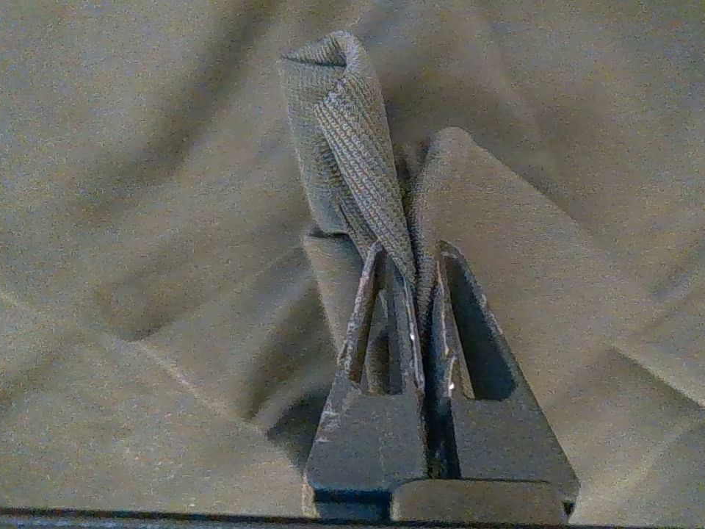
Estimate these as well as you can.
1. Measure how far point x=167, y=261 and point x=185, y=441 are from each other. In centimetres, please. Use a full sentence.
The segment joining point x=167, y=261 and point x=185, y=441 has a length of 8.8cm.
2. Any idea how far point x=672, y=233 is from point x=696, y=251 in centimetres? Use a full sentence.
The actual distance between point x=672, y=233 and point x=696, y=251 is close to 1.5cm.
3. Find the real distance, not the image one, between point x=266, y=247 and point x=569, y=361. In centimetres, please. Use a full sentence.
From point x=266, y=247 to point x=569, y=361 it is 14.0cm.
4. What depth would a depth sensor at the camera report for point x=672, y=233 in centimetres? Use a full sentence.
The estimated depth of point x=672, y=233 from the camera is 19.8cm.
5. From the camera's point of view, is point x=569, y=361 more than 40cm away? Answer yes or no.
No
